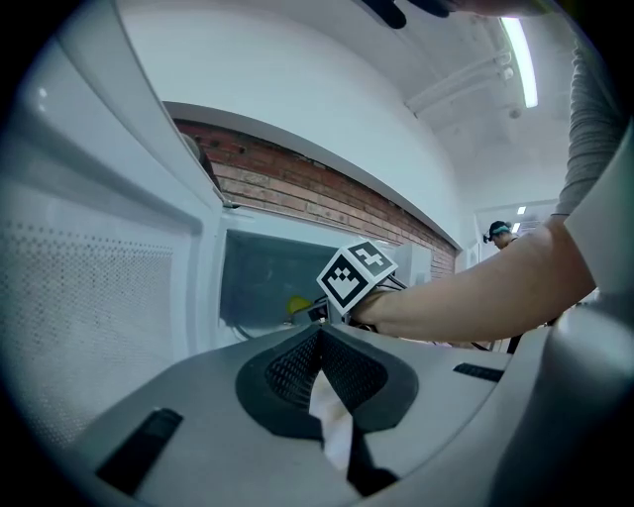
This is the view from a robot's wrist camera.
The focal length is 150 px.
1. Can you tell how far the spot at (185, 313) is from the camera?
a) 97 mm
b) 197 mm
a
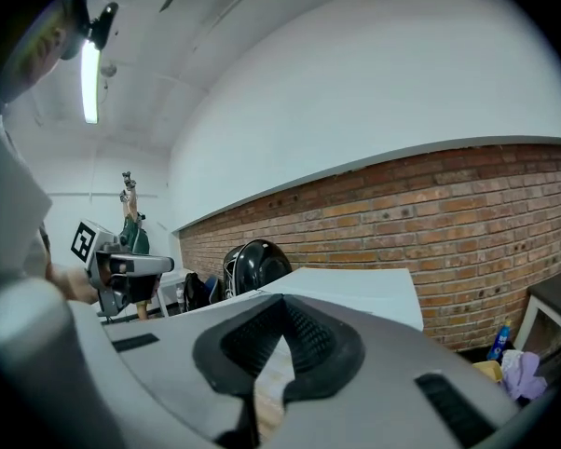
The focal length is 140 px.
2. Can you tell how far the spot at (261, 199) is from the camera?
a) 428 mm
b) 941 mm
b
